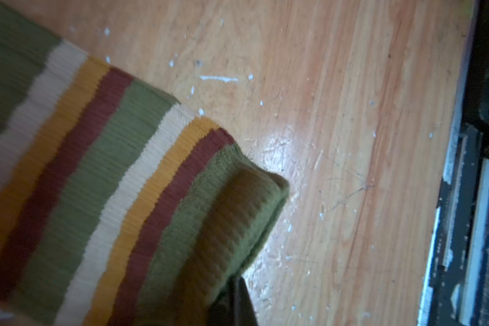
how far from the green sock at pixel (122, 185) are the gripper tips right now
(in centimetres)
6.5
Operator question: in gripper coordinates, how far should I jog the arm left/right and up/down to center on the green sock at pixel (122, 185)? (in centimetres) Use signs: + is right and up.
[-4.6, 4.2]
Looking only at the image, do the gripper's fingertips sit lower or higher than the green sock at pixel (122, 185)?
lower
